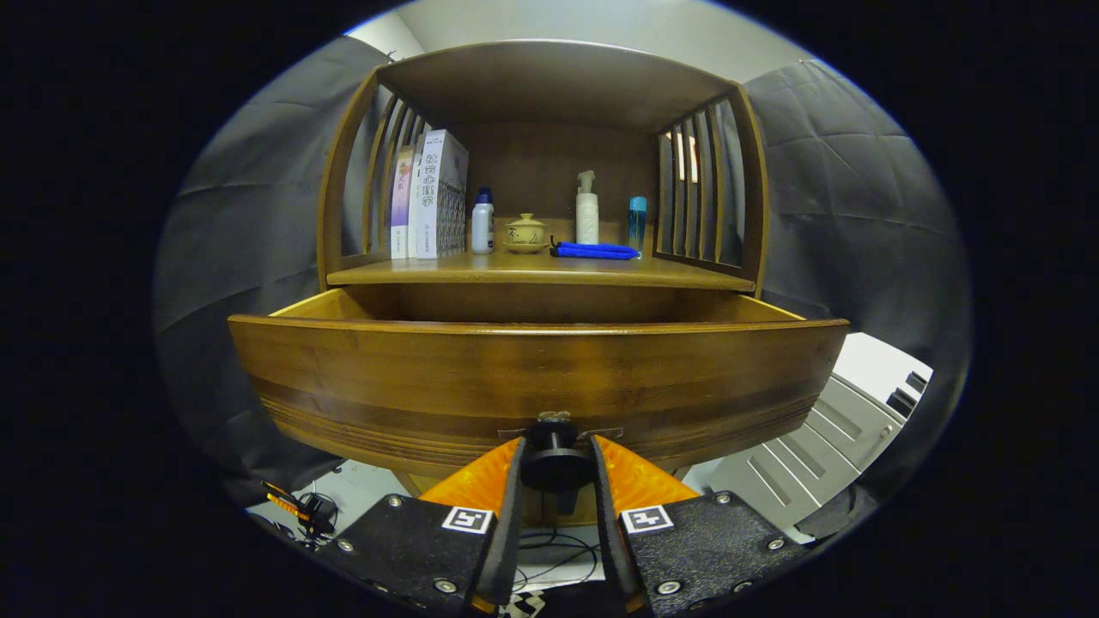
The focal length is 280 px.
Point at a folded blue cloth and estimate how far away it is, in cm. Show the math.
Location: (594, 251)
Edges: (551, 249), (638, 254)
Apparent size = sqrt((638 - 551)^2 + (254 - 249)^2) = 87 px
Physical size ≈ 14.4 cm
Distance from the camera = focal length * physical size / apparent size = 280 * 14.4 / 87 = 46.3 cm
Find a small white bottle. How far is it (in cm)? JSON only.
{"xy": [482, 223], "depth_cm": 44.2}
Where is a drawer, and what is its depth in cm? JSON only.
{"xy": [343, 302], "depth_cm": 26.1}
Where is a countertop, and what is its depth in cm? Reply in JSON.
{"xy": [532, 270], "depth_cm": 28.3}
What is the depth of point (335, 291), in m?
0.25
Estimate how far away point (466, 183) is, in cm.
52.0
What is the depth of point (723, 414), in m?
0.16
